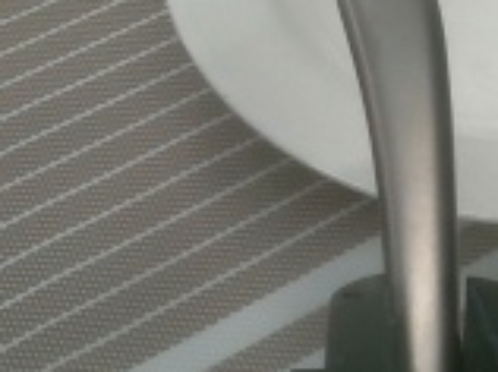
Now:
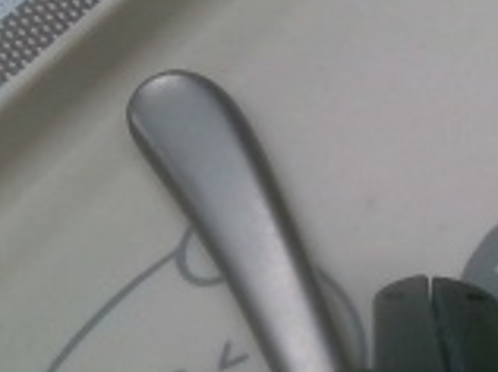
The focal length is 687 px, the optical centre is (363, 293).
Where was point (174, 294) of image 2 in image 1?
out of view
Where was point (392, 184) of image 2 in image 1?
out of view
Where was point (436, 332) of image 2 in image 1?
on the gripper
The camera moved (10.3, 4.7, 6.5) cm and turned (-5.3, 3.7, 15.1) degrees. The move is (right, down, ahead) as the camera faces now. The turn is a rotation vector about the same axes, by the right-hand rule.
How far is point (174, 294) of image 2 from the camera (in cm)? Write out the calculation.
Same point in image 1: out of view, so can't triangulate
Depth ≈ 11.7 cm
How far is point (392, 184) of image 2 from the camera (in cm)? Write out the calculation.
Same point in image 1: out of view, so can't triangulate
Depth ≈ 12.2 cm
